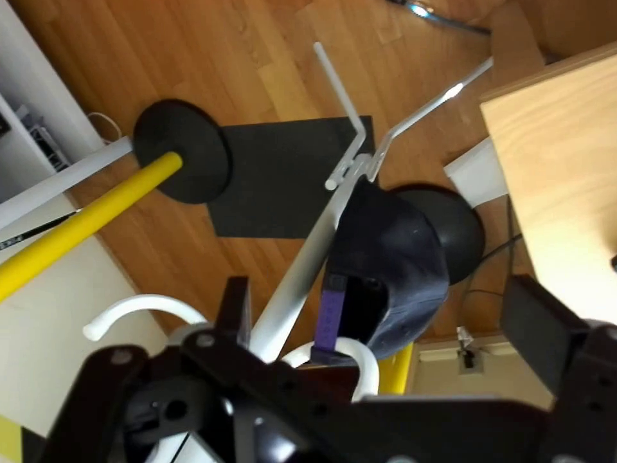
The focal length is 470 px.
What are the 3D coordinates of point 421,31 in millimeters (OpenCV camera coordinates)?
(277, -493, 1181)

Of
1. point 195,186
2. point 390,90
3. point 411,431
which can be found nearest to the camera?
point 411,431

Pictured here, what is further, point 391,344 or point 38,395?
point 38,395

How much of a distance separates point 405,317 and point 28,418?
5.003 feet

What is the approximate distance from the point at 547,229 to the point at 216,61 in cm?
113.7

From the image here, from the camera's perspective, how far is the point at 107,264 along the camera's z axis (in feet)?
6.338

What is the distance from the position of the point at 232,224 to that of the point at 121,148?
45.7cm

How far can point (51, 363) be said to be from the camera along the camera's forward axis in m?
1.610

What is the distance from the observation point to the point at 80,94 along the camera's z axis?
1.614 m

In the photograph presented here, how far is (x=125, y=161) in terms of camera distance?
5.537ft

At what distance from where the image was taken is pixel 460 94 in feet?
4.034

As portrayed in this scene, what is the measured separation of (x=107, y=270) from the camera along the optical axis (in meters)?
1.930

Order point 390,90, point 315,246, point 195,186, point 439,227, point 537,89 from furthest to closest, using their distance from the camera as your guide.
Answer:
point 195,186 → point 439,227 → point 390,90 → point 315,246 → point 537,89

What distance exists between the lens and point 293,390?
9.0cm

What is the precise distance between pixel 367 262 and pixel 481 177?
3.211 ft

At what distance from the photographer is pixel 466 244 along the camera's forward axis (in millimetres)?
1424

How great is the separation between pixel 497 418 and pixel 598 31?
1236 millimetres

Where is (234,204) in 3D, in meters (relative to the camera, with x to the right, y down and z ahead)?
(-0.260, -0.093, 1.636)

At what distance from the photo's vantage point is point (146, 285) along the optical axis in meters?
2.003

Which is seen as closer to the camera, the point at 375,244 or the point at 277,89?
the point at 375,244

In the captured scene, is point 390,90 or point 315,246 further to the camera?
point 390,90

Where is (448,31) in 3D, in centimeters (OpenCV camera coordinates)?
(33.9, -48.6, 116.2)

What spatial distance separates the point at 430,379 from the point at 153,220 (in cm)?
116.3
